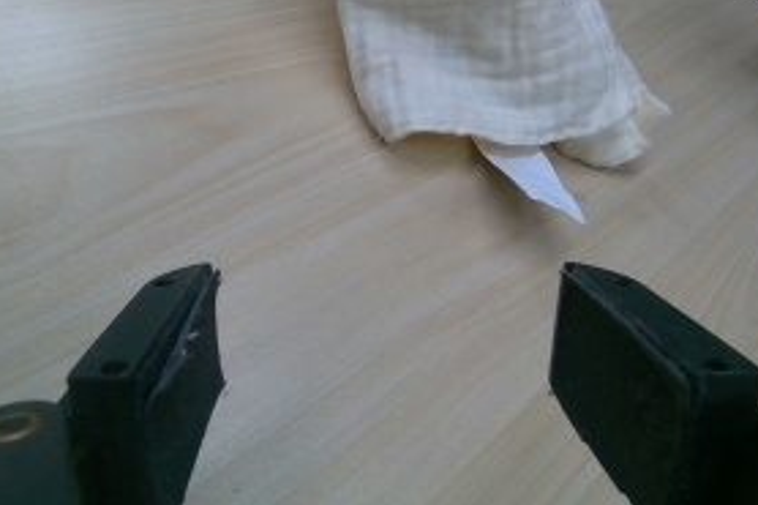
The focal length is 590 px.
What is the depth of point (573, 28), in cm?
24.2
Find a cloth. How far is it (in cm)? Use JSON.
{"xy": [489, 45], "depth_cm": 24.2}
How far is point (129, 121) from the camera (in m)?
0.200
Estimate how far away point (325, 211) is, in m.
0.203
